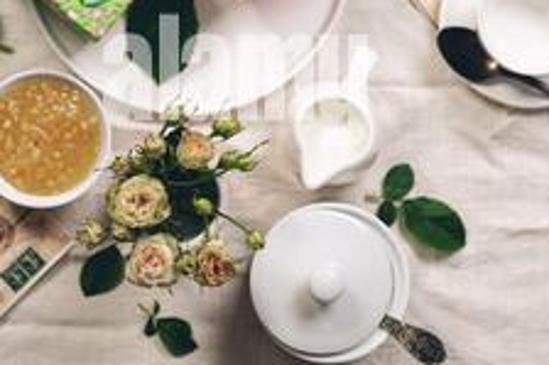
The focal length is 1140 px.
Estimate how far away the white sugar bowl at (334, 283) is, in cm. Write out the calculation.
Edges: (271, 226), (444, 360)
Real size ≈ 21.3 cm
Apparent size = sqrt((444 - 271)^2 + (360 - 226)^2) = 219 px
Depth = focal length * real size / apparent size = 1140 * 21.3 / 219 = 110.9 cm
